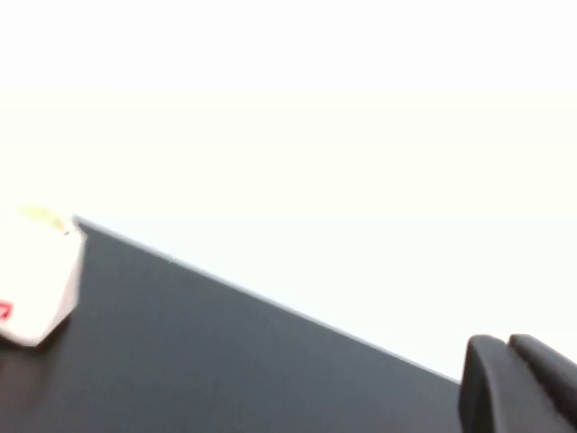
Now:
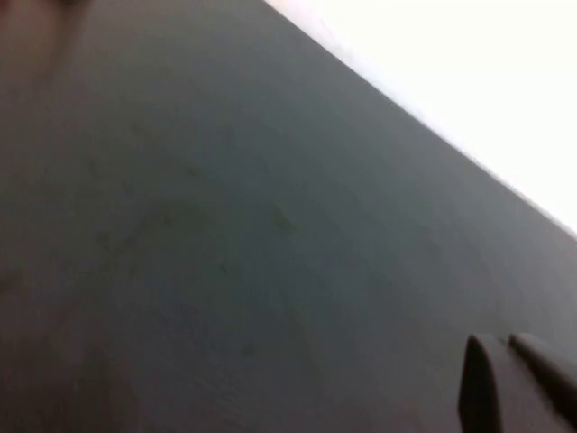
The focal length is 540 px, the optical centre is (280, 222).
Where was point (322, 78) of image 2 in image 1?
[261, 342]
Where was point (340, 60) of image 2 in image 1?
[277, 315]
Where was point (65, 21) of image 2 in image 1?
[39, 385]
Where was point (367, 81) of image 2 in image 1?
[303, 325]
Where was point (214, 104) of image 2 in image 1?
[163, 413]
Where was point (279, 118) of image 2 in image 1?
[222, 402]
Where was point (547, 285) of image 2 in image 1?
out of view
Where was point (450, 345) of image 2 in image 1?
out of view
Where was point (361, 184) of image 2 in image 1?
out of view
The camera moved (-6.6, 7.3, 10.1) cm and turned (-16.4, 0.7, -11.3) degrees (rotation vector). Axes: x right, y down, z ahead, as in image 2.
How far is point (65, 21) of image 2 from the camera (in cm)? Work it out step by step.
In image 1: (39, 385)
Lens distortion: small
With the camera's turn undone = (39, 385) rotated by (16.4, -0.7, 11.3) degrees = (27, 178)
Parallax in y = 178 - 21 = 157 px
Pixels from centre = 178 - 222 = -44 px
Depth = (focal length · move down - pixels from centre · move ahead) / parallax = (540 · 7.3 - (-44) · 10.1) / 157 = (3942 - (-444.4)) / 157 = 4386.4 / 157 = 27.9 cm
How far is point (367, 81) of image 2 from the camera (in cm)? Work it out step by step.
In image 1: (303, 325)
Lens distortion: small
With the camera's turn undone = (303, 325) rotated by (16.4, -0.7, 11.3) degrees = (291, 172)
Parallax in y = 172 - 81 = 91 px
Pixels from centre = 172 - 222 = -50 px
Depth = (focal length · move down - pixels from centre · move ahead) / parallax = (540 · 7.3 - (-50) · 10.1) / 91 = (3942 - (-505)) / 91 = 4447 / 91 = 48.9 cm
